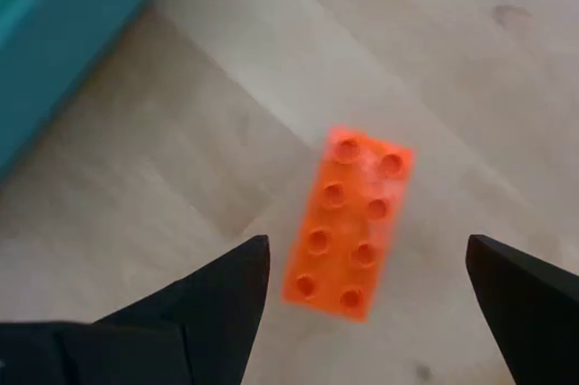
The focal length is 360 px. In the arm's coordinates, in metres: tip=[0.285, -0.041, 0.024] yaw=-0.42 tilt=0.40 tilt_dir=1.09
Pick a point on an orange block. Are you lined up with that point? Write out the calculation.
Orange block: at (349, 221)
Where the gripper would land: (363, 242)
Error right in the image: about -0.005 m
Error up in the image: about 0.008 m
Image right, in the arm's axes = (cos(yaw), sin(yaw)) = (cos(-0.42), sin(-0.42)) = (0.913, -0.408)
Image up, in the arm's axes = (-sin(yaw), cos(yaw)) = (0.408, 0.913)
Move = error right * image right + error up * image up = -0.005 * (0.913, -0.408) + 0.008 * (0.408, 0.913) = (-0.001, 0.009) m
Goal = tip + move = (0.285, -0.041) + (-0.001, 0.009) = (0.284, -0.032) m
Distance to move = sqrt((-0.001)^2 + 0.009^2) = 0.009 m
Lined up (within 0.02 m)? 0.009 < 0.02, so yes
